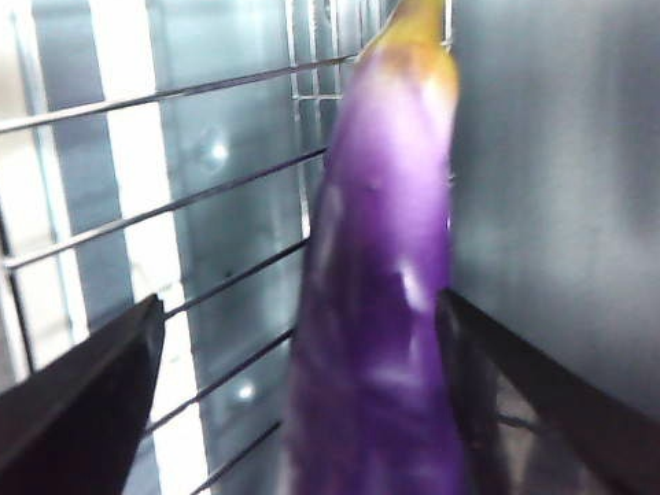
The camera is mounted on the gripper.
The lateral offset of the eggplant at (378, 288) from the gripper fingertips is 1.5 centimeters right.
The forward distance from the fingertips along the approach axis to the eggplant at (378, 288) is 0.5 centimeters.
